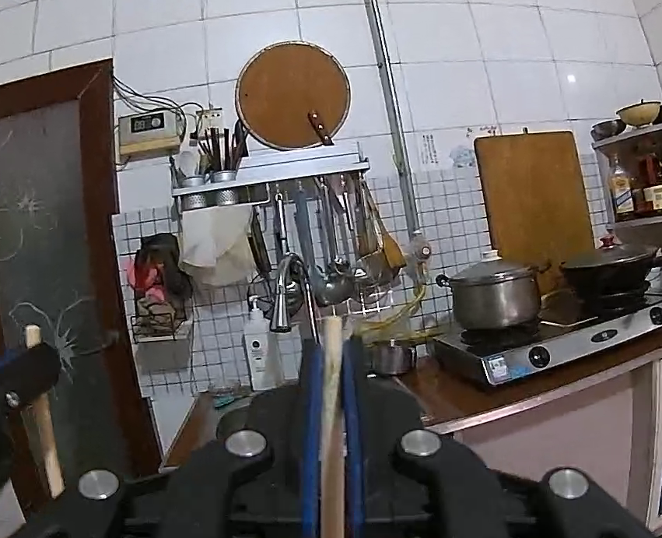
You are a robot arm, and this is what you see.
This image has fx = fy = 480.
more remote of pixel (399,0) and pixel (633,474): Pixel (399,0).
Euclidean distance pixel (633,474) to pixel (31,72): 2.3 m.
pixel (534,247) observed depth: 1.6 m.
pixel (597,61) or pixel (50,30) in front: Pixel (50,30).
